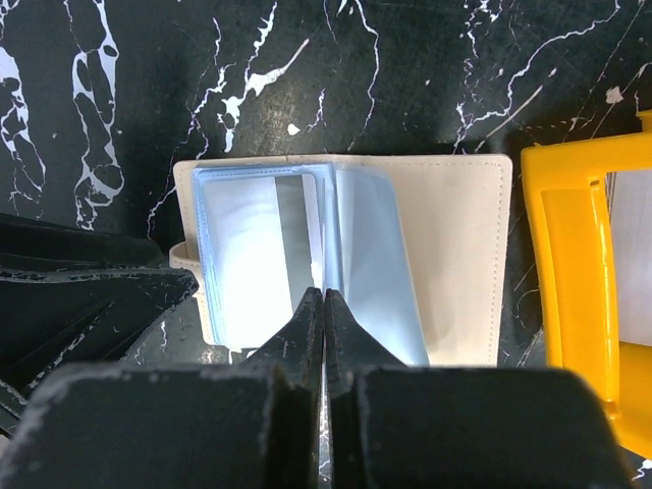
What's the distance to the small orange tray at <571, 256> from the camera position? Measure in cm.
The depth is 14.8 centimeters.
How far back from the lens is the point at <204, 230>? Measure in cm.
The depth is 19.7 centimeters.
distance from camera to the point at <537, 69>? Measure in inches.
About 6.4 inches from the camera.
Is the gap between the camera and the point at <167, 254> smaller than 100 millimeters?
no
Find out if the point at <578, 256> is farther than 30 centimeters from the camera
no
